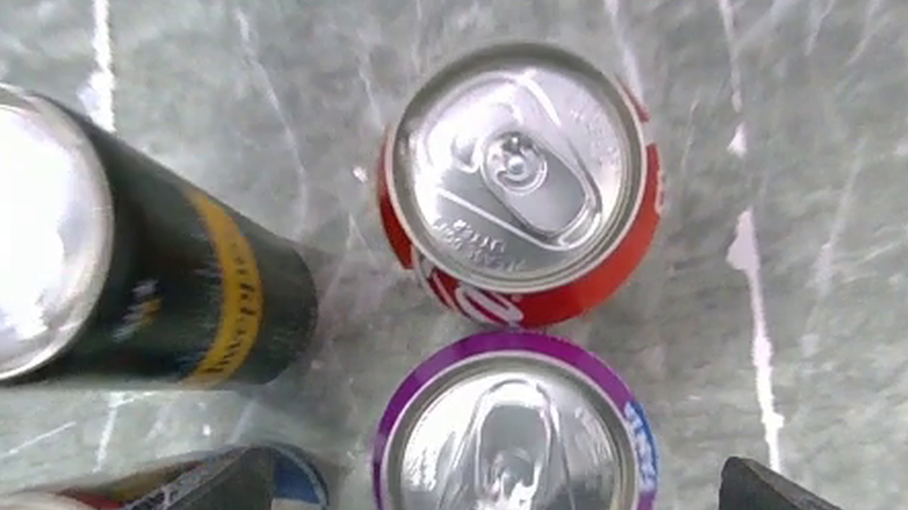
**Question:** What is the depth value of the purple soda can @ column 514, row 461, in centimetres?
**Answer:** 16.7 centimetres, roughly.

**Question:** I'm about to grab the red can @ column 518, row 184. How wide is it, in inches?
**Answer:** About 2.3 inches across.

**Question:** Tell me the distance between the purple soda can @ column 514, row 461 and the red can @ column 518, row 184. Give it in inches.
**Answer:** Best guess: 2.3 inches.

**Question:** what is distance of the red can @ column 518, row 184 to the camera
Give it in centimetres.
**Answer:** About 16.6 centimetres.

